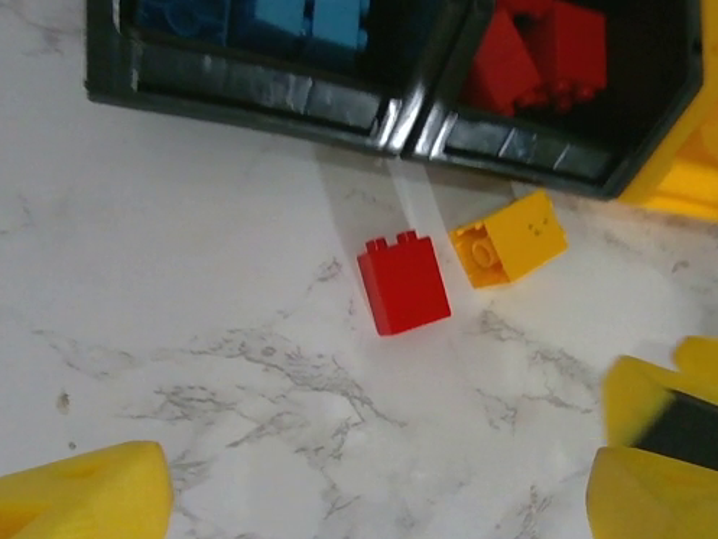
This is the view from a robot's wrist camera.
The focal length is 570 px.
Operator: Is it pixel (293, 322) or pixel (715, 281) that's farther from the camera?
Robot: pixel (715, 281)
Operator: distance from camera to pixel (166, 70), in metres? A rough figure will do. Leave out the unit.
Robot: 0.20
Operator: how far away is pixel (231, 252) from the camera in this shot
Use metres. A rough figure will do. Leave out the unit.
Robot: 0.24
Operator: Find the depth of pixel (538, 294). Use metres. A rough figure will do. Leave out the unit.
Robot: 0.29
